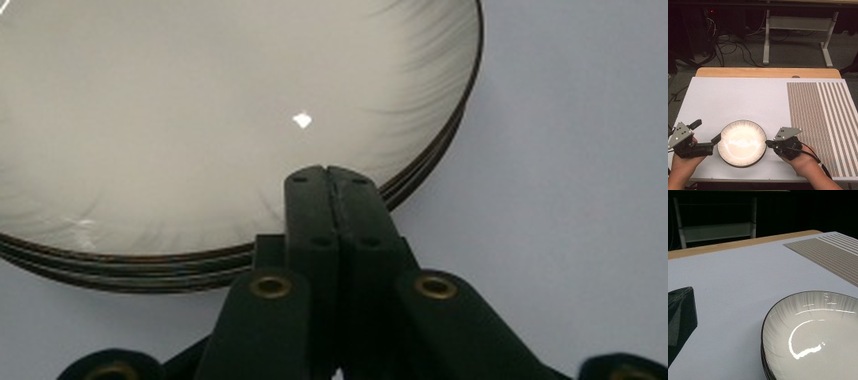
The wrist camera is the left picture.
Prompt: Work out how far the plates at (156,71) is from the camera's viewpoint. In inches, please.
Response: 7.1 inches

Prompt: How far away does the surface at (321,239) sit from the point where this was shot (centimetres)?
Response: 8.4 centimetres

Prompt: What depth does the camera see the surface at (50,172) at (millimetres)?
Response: 155 millimetres

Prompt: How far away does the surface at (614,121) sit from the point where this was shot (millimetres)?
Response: 196 millimetres

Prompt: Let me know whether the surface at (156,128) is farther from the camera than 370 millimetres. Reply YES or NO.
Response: NO

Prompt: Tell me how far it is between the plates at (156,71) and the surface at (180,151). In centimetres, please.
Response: 3.8 centimetres

